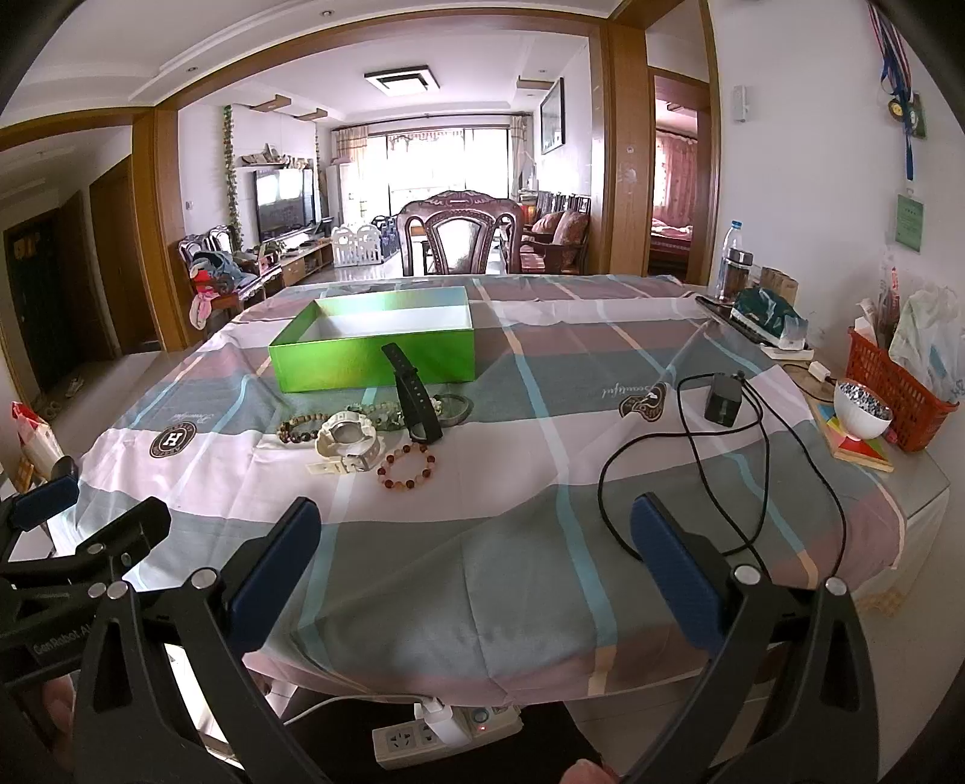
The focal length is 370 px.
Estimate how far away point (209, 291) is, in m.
2.524
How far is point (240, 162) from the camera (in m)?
2.959
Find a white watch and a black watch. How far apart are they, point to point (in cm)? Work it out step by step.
White watch: at (348, 444), depth ≈ 37.3 cm
Black watch: at (414, 395), depth ≈ 36.8 cm
Offset across the image ≈ 8.8 cm
Depth offset = 37.3 - 36.8 = 0.5 cm
Total distance = sqrt(offset across the image^2 + depth offset^2) = sqrt(8.8^2 + 0.5^2) = 8.8 cm
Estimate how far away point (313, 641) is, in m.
0.194
